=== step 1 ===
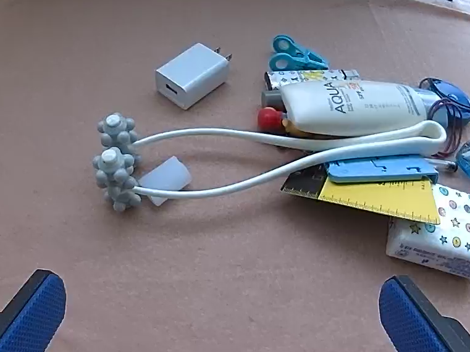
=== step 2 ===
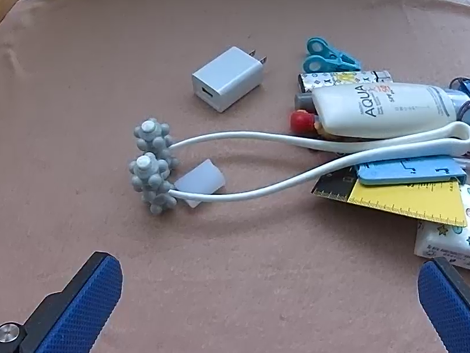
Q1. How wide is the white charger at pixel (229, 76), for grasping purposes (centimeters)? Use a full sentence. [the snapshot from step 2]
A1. The white charger at pixel (229, 76) is roughly 5.3 cm across.

